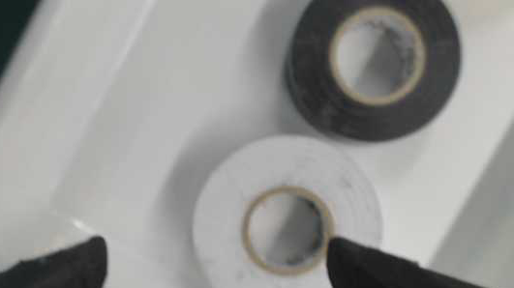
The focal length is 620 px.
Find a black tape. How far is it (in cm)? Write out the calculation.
Position in the image: (321, 100)
Edge pixels: (287, 70), (459, 70)
Size in pixels = 459 - 287 = 172 px
Real size ≈ 6.7 cm
Distance = focal length * real size / size in pixels = 620 * 6.7 / 172 = 24.2 cm
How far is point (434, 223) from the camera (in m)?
0.264
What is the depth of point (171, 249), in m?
0.263
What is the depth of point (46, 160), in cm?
25.2
